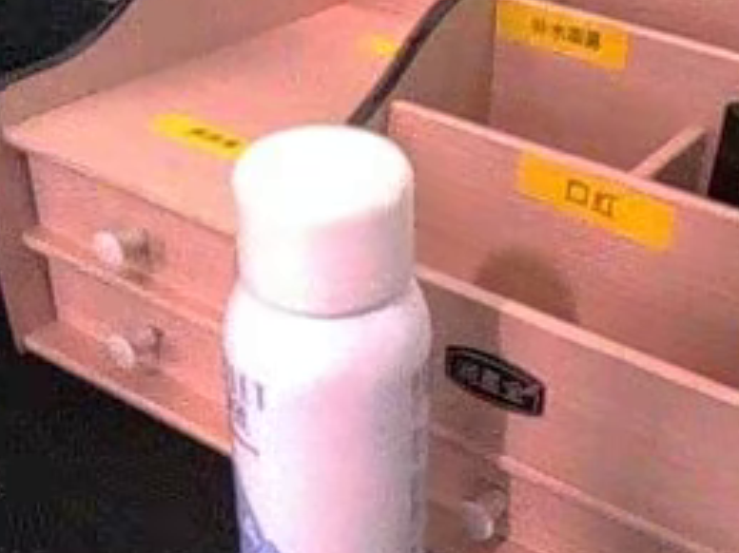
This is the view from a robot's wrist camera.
Query: Which is further into the scene, the point at (634, 511) or the point at (366, 292)?
Result: That's the point at (634, 511).
Query: distance camera the white bottle at (329, 409)
Result: I'd say 23.2 centimetres.
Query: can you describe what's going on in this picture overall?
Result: a white bottle with a rounded white cap stands in front of a pinkish wooden organizer with small drawers and open compartments. yellow labels with chinese characters are stuck on parts of the organizer, and there's a dark oval badge on its front. the surface around it looks very dark.
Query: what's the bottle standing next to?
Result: a wooden organizer with drawers
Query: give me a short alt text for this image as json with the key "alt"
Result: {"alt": "a white capped bottle in front of a pinkish wooden desk organizer with yellow labels"}
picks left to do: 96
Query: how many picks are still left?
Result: 96 picks
